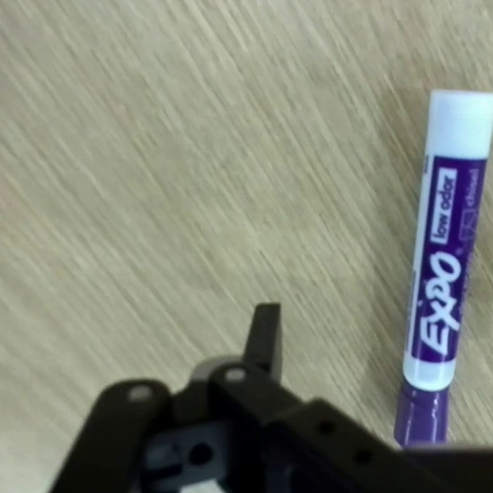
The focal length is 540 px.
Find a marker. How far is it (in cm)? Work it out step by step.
Location: (447, 246)
Opposite edges: (412, 265), (468, 271)
Size in the image = √((468 − 412)² + (271 − 265)²) = 56 px
Physical size ≈ 1.7 cm
Distance from the camera = focal length × physical size / size in the image = 540 × 1.7 / 56 = 16.4 cm
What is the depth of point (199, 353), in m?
0.196
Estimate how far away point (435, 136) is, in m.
0.162
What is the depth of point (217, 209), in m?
0.181
